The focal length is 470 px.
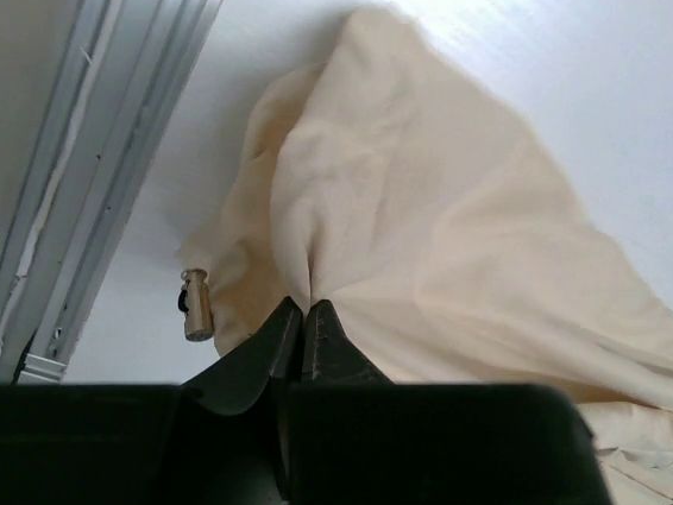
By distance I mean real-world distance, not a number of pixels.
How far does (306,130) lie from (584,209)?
0.197 metres

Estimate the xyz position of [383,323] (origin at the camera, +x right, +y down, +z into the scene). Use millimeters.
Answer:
(27, 42, 275)

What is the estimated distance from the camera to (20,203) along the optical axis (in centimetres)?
26.4

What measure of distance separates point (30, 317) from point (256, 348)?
0.278 m

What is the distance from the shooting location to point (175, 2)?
0.700 feet

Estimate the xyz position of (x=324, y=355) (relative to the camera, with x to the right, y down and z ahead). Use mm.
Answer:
(-3, 21, 95)

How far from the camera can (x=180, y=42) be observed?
0.222 m

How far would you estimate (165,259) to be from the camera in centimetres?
27.7

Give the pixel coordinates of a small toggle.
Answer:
(196, 304)

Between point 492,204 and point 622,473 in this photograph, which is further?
point 622,473

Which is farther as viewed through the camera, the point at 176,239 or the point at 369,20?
the point at 176,239

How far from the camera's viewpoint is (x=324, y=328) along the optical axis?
4.44 inches

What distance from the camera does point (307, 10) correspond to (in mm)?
220

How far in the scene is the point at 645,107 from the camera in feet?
0.881

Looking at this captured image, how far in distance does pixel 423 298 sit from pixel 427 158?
8.3 cm

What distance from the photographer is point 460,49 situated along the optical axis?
239 mm

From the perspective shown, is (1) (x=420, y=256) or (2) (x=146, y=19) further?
(1) (x=420, y=256)

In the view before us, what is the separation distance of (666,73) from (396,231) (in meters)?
0.174
